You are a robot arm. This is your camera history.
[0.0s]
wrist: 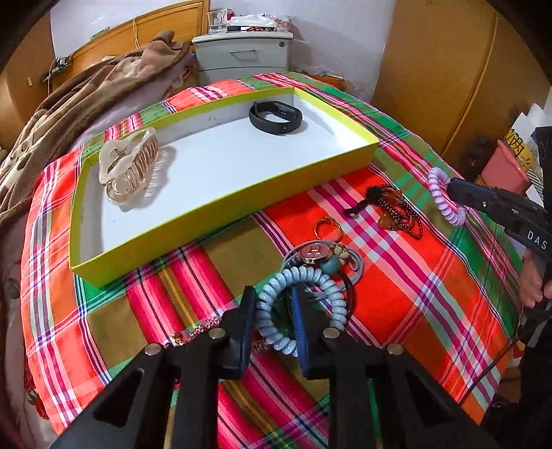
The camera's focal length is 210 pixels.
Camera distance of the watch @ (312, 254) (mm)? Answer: 135
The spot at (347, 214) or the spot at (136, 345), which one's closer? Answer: spot at (136, 345)
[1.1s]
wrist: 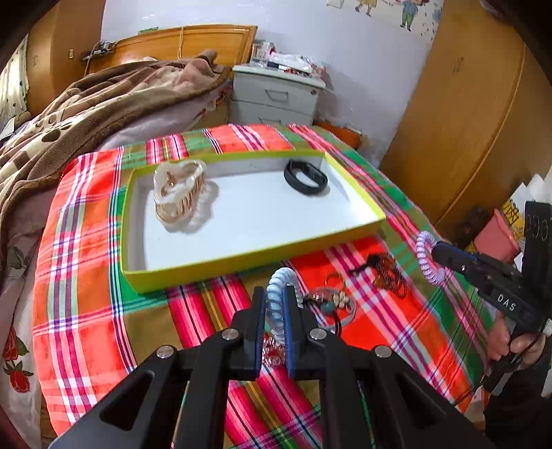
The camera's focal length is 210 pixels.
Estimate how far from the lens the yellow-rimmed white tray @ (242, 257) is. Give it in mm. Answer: 164
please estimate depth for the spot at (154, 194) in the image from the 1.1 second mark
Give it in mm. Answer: 178
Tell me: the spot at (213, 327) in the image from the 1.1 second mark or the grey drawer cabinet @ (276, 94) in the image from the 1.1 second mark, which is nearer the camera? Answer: spot at (213, 327) in the image from the 1.1 second mark
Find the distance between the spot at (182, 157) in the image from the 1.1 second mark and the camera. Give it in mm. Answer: 277
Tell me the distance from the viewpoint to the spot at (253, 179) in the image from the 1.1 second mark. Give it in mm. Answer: 273
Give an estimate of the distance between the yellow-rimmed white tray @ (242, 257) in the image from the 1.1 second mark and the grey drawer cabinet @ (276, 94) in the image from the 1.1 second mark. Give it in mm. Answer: 867
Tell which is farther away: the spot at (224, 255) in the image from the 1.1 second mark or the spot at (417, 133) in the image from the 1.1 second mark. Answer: spot at (417, 133) in the image from the 1.1 second mark
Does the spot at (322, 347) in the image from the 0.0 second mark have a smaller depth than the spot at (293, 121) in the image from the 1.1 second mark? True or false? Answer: true
